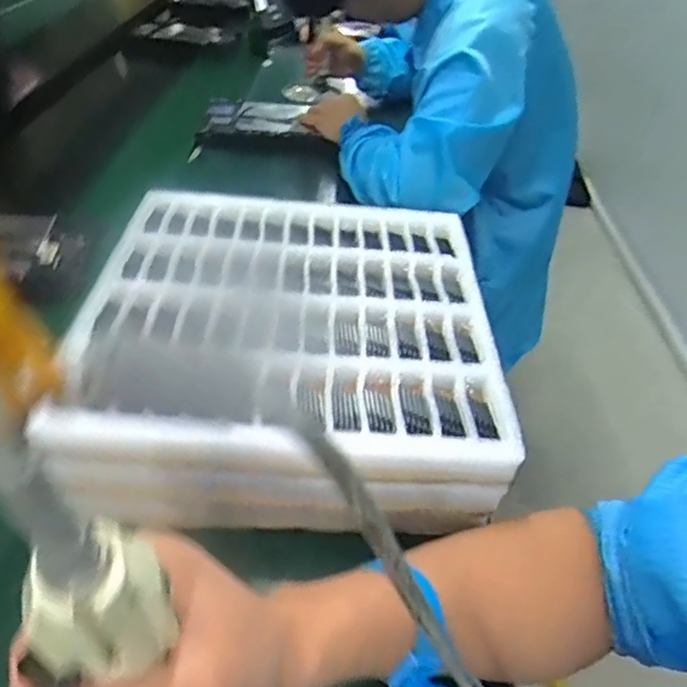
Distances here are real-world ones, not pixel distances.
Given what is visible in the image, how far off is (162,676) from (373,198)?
63.3cm

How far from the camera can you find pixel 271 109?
939mm

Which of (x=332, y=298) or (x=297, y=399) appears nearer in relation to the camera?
(x=297, y=399)

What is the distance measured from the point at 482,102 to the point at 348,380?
0.43 meters

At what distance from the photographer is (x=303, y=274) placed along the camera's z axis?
1.780 ft

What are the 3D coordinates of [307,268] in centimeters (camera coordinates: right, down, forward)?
(-3.4, -7.1, 55.1)

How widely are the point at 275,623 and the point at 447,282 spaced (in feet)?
1.15

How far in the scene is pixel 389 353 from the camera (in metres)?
0.47

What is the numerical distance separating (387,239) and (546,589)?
34.8 centimetres

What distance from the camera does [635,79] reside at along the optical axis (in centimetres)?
105.4

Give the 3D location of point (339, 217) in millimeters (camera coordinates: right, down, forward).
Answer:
(-5, -132, 619)

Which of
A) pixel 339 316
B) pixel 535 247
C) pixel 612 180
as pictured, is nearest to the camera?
pixel 339 316

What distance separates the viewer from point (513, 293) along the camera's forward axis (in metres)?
1.01

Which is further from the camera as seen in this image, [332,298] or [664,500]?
[332,298]

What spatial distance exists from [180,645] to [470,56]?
67.3 cm

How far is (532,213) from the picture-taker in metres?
0.90

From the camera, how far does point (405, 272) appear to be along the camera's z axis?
0.56 m

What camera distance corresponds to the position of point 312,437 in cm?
40.5

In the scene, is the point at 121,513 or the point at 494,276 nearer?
the point at 121,513

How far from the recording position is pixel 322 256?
56.3 cm

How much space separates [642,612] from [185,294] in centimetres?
39.8

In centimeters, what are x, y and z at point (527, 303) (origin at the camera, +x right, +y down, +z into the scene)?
(33.3, -7.3, 107.7)

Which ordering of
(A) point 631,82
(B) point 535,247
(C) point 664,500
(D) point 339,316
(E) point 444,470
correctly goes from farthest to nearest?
(A) point 631,82, (B) point 535,247, (D) point 339,316, (E) point 444,470, (C) point 664,500
